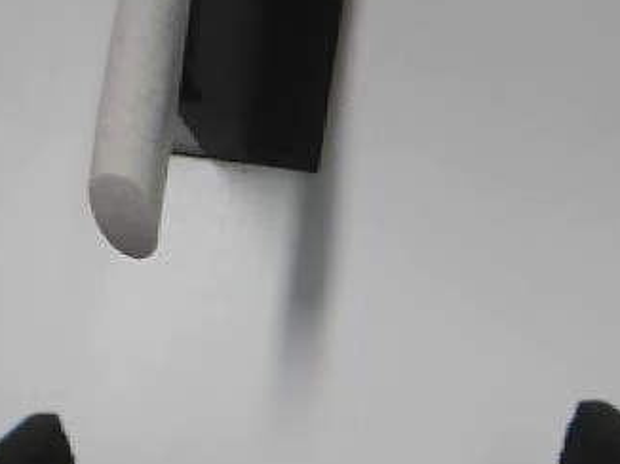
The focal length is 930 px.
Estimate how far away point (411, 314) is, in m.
0.402
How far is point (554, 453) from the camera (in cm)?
39.2
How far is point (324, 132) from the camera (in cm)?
41.4
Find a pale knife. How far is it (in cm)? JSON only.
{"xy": [143, 80], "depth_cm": 26.5}
